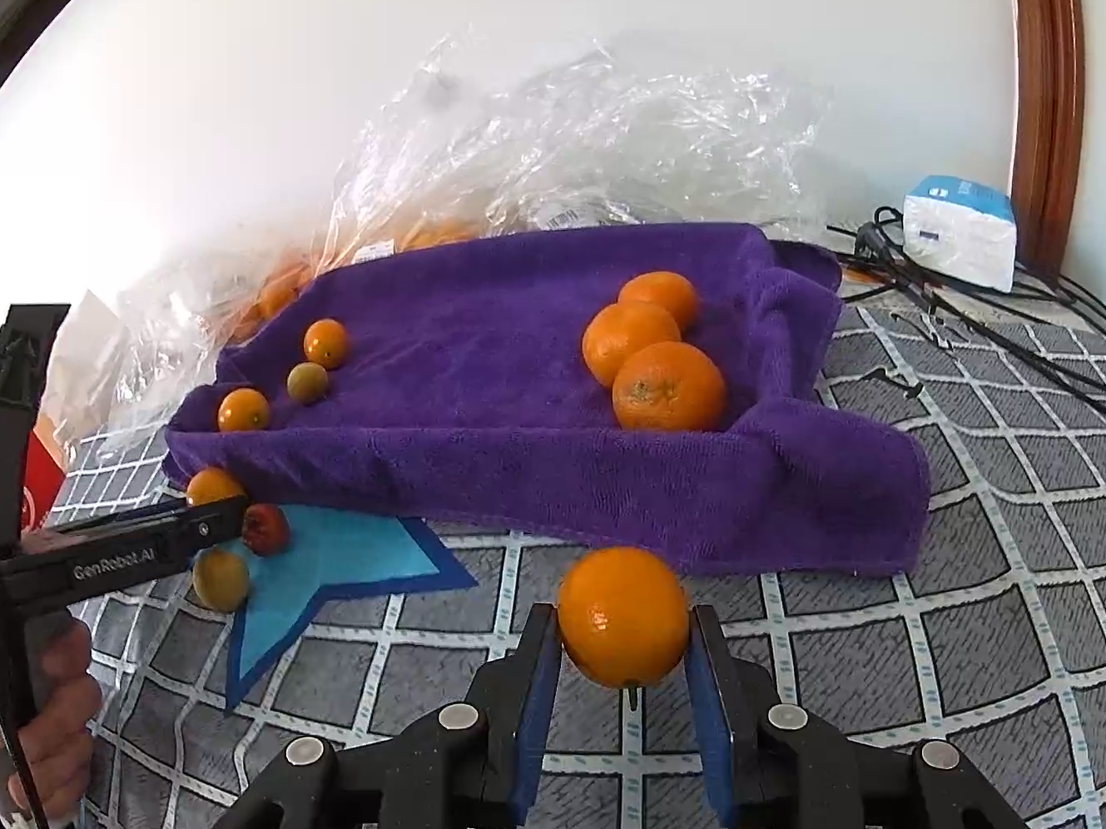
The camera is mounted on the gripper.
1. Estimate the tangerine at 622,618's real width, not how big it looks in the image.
~2.9 cm.
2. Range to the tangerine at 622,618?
~10.5 cm.
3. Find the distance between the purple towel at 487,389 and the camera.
~23.9 cm.
